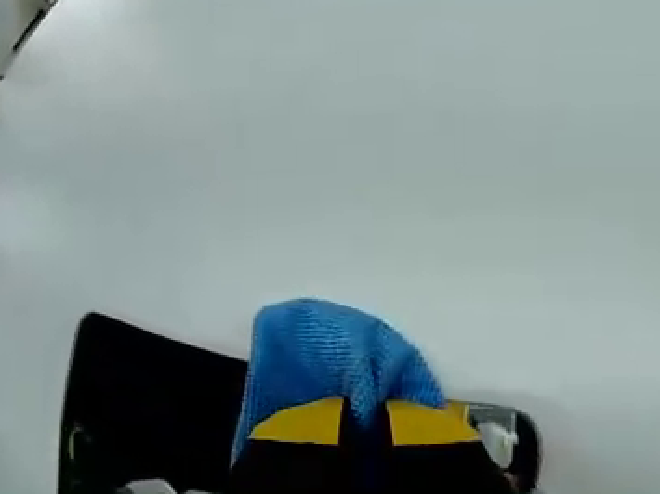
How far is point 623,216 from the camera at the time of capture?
130mm

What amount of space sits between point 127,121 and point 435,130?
0.680 feet

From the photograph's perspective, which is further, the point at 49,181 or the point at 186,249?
the point at 49,181

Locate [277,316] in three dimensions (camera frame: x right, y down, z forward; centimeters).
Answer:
(-1.7, 2.3, 12.5)

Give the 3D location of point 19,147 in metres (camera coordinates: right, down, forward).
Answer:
(-0.319, -0.096, 0.297)

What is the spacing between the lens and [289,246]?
16.9cm

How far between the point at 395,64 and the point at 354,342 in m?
0.149

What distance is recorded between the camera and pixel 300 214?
0.566 feet

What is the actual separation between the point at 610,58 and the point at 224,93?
0.744 ft

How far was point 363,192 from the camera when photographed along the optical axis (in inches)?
6.59

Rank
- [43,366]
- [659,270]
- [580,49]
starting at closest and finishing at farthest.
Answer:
[659,270] < [580,49] < [43,366]

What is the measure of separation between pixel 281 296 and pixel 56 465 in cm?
18.5

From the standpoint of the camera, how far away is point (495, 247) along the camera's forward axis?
5.62 inches

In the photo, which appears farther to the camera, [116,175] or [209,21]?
[209,21]

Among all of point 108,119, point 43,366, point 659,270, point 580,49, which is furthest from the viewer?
point 108,119

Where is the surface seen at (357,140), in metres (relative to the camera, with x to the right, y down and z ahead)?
(0.013, -0.050, 0.178)

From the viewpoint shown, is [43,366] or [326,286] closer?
[326,286]

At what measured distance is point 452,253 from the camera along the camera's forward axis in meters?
0.147

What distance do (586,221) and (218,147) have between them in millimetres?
184

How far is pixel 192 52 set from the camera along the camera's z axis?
24.5 centimetres

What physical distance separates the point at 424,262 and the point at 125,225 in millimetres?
165

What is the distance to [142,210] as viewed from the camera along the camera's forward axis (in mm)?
204

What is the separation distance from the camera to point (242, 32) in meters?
0.236
